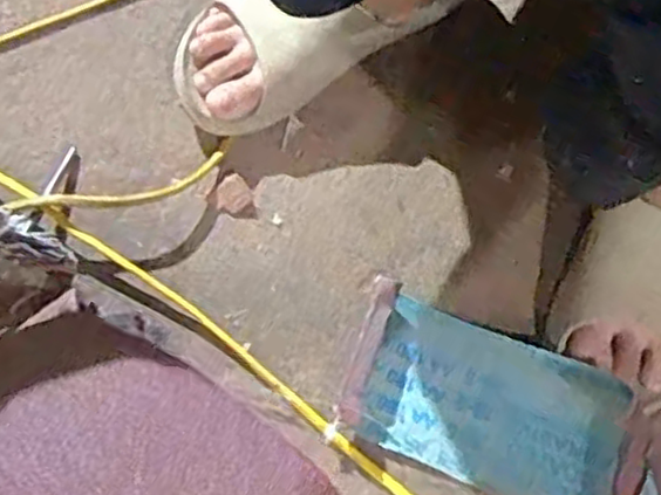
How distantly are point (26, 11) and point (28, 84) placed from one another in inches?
2.44

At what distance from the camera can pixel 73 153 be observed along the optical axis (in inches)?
21.15

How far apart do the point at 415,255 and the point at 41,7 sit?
1.053ft

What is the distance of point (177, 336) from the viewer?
50.3 cm

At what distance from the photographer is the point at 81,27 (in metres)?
0.570

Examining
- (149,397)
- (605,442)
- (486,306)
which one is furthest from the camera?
(486,306)

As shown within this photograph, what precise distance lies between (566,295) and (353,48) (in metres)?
0.215

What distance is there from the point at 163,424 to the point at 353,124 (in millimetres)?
327

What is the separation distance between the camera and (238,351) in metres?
0.510

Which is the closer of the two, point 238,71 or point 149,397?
point 149,397

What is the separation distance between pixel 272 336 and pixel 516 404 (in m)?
0.156

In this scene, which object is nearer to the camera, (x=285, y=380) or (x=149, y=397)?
(x=149, y=397)

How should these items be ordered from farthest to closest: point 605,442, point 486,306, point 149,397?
point 486,306
point 605,442
point 149,397

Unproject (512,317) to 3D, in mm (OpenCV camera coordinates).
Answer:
(119, 46, 537)

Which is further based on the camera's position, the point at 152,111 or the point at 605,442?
the point at 152,111

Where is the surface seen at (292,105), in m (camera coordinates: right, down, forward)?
(-0.026, -0.098, 0.556)

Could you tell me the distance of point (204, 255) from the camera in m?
0.529

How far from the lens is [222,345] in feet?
1.668

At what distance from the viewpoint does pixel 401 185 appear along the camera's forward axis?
55.7cm

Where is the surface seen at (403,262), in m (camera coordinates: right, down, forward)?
(0.048, 0.010, 0.539)

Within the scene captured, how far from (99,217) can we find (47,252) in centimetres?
6.3

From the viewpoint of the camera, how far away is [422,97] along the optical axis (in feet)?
1.881

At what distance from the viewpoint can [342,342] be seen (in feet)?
1.681
